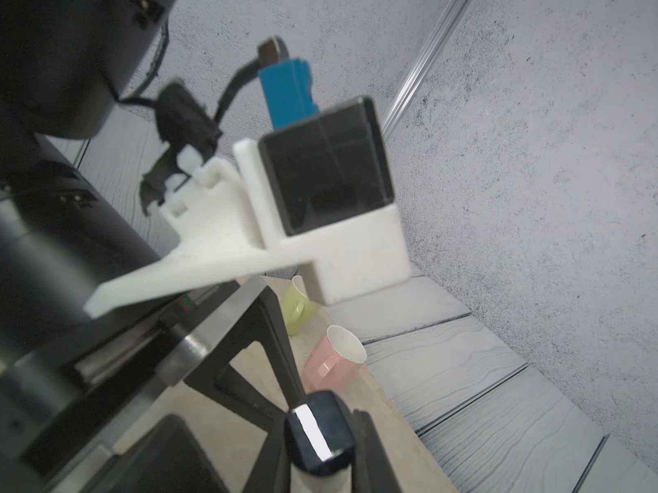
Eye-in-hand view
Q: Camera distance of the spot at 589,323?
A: 46.3 centimetres
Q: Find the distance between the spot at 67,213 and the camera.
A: 8.8 centimetres
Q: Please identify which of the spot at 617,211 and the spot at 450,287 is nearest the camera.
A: the spot at 617,211
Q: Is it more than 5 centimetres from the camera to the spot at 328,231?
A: yep
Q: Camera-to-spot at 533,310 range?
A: 51.3 centimetres
